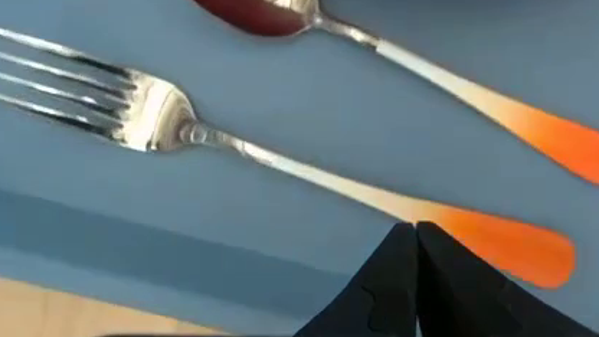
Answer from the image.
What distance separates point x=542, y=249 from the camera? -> 6.3 inches.
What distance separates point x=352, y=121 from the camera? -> 6.6 inches.
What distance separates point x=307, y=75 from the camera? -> 6.7 inches.
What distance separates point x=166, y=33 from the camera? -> 6.9 inches.
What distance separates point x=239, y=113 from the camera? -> 6.8 inches.
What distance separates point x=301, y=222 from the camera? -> 6.7 inches.
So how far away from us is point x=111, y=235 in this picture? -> 6.7 inches.
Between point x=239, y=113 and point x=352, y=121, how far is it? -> 1.6 inches.
